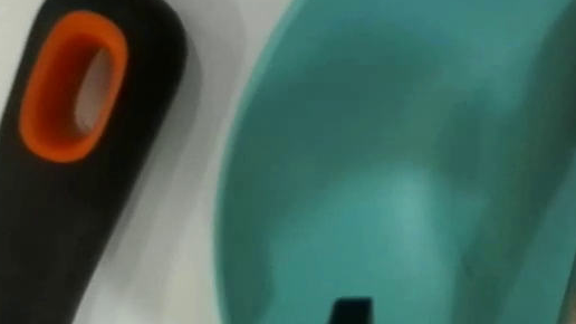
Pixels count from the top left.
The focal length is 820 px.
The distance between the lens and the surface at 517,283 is 20.7 centimetres.
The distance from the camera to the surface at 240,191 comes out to 15.8 centimetres.
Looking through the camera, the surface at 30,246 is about 21.4 centimetres away.
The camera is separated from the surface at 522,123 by 20.0 centimetres.
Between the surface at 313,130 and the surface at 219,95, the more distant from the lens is the surface at 219,95.
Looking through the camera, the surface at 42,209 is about 21.1 centimetres away.
